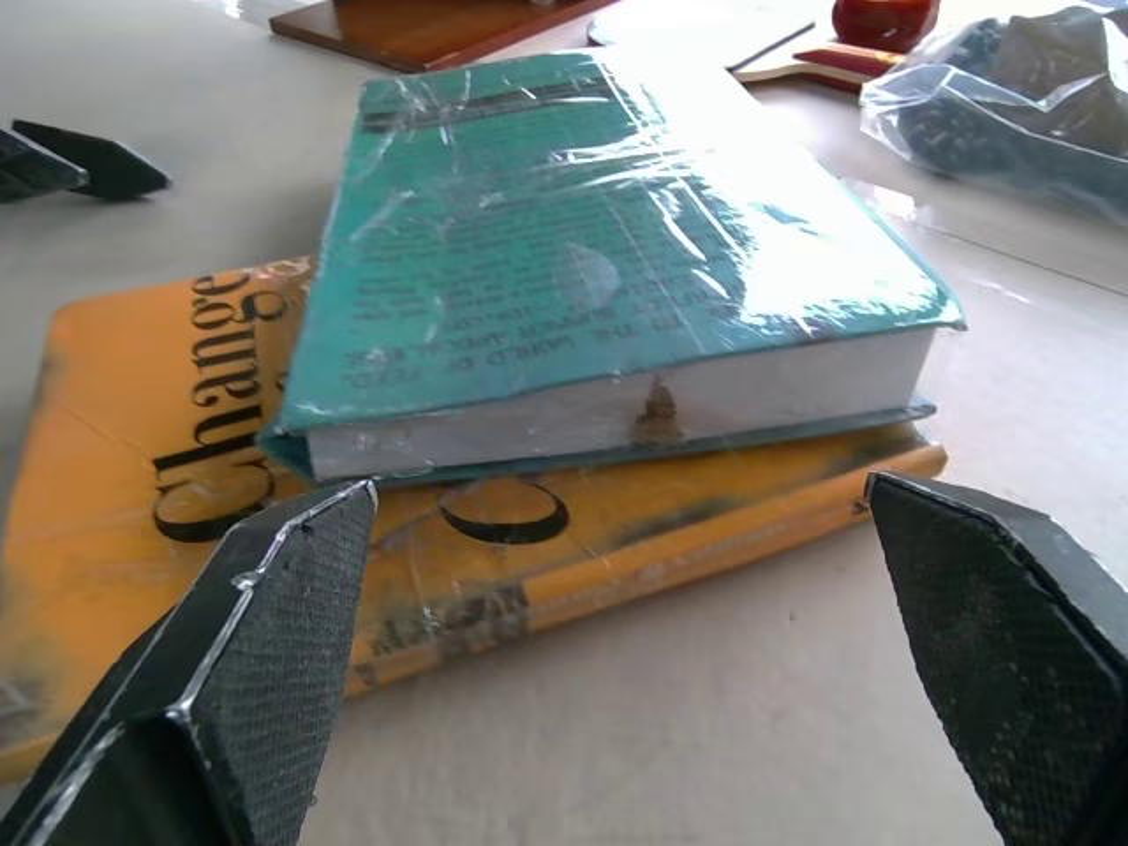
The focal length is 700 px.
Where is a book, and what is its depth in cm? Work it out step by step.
Pixel: (586, 263)
Edge pixels: (316, 284), (884, 227)
Span in the image = √((884 − 316)² + (284 − 227)²) = 571 px
True span ≈ 15.3 cm
Depth = focal length × true span / span in the image = 700 × 15.3 / 571 = 18.8 cm
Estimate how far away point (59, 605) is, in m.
0.148
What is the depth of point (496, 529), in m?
0.158
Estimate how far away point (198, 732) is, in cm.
5.5
